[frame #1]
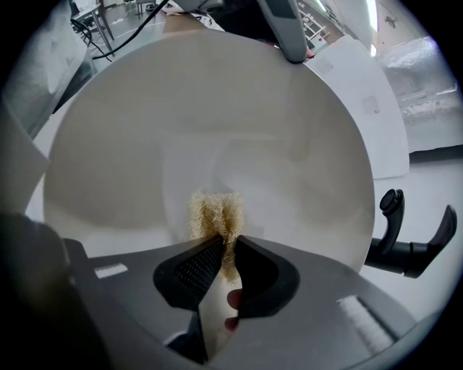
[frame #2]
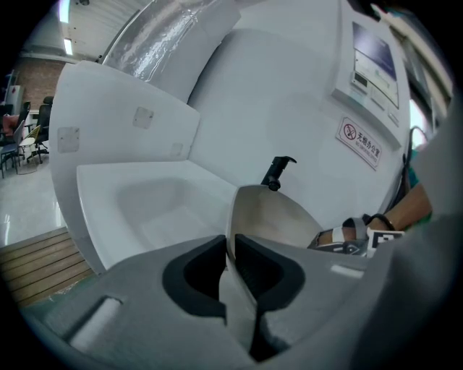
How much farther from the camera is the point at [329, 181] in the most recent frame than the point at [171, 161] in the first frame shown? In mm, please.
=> 226 mm
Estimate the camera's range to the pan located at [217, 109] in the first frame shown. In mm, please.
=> about 101 mm
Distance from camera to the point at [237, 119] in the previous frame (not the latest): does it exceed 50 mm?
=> yep
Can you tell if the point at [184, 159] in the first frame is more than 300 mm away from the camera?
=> nope
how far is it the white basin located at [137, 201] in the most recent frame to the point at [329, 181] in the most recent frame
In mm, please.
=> about 614 mm
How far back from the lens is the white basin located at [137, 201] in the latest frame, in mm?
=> about 209 mm
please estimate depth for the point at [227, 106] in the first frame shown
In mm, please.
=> about 101 mm
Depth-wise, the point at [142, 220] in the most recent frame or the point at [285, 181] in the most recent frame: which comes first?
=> the point at [142, 220] in the most recent frame
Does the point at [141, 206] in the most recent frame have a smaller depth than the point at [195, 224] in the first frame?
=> nope
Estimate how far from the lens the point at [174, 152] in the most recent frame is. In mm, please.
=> about 416 mm
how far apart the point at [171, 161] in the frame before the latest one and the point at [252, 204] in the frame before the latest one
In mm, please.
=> about 101 mm
